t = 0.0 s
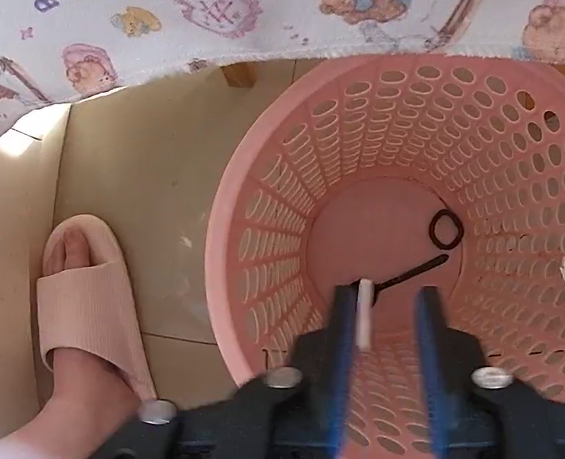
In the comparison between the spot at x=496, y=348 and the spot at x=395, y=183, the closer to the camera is the spot at x=496, y=348.
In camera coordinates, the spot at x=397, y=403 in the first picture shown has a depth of 25.5 centimetres.
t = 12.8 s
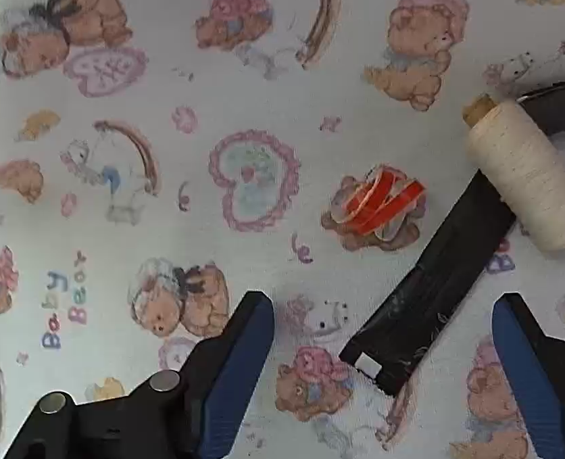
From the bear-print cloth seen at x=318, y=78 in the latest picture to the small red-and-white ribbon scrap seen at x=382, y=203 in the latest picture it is 4.8 centimetres.
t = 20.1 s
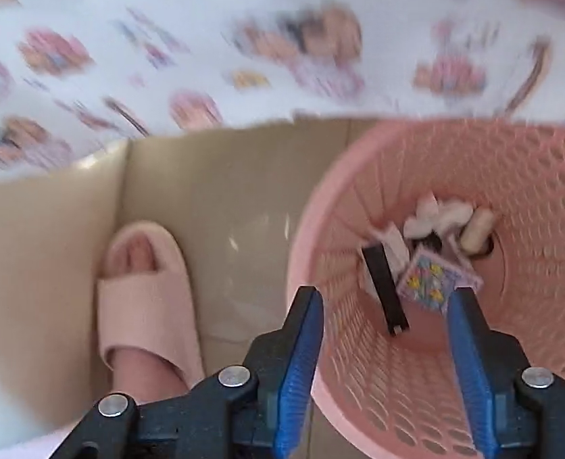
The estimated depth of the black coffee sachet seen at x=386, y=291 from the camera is 40.5 centimetres.
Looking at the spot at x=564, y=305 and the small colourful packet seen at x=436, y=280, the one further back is the small colourful packet seen at x=436, y=280.
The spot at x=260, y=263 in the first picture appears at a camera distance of 24.3 centimetres.
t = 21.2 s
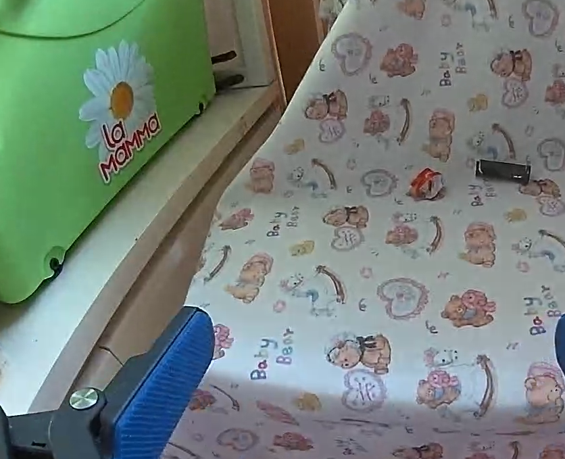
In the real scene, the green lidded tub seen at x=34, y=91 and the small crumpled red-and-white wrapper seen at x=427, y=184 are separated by 32.2 centimetres, point to point.
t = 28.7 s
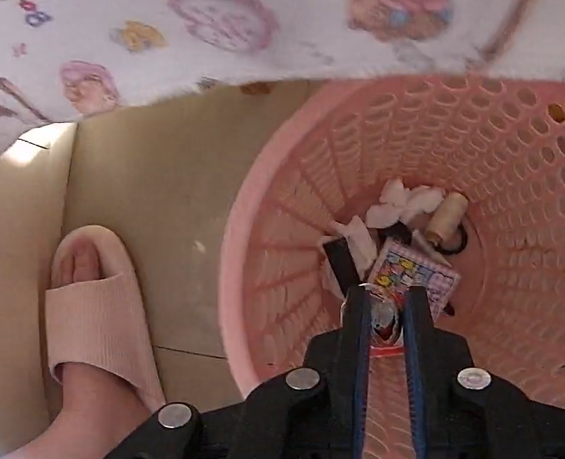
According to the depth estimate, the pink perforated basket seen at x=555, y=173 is 22.9 centimetres from the camera.
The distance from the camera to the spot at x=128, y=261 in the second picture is 14.5 centimetres.
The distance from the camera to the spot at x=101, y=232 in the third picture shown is 43.2 centimetres.
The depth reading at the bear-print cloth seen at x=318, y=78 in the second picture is 12.9 centimetres.
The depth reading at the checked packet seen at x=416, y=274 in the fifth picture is 34.4 centimetres.
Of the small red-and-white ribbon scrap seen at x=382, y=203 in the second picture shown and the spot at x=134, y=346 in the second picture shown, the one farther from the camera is the spot at x=134, y=346 in the second picture shown.
